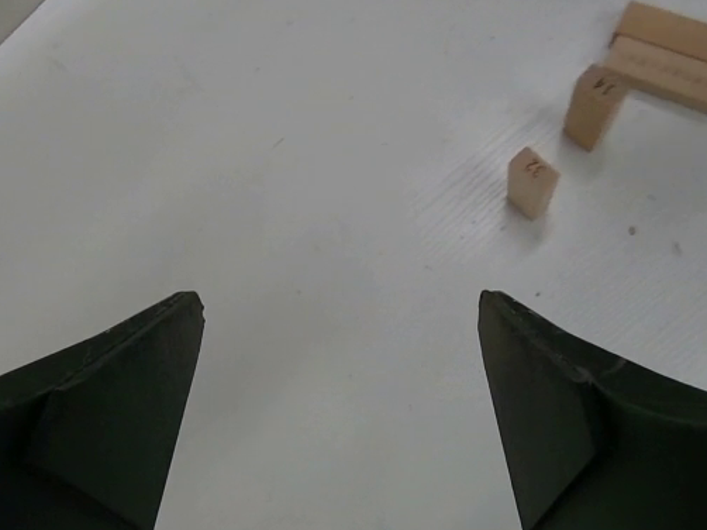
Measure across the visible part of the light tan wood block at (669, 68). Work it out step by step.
Physical size ≈ 2.9 cm
Edge pixels: (661, 96), (675, 52)
Size in pixels = √((675 - 661)² + (96 - 52)²) = 46 px
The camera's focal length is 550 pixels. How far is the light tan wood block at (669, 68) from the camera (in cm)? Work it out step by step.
Distance = focal length × physical size / size in pixels = 550 × 2.9 / 46 = 34.7 cm
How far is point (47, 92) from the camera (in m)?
0.482
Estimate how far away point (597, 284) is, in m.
0.346
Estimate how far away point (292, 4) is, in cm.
43.5
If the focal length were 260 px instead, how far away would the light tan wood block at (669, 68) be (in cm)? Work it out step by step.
Distance = focal length × physical size / size in pixels = 260 × 2.9 / 46 = 16.4 cm
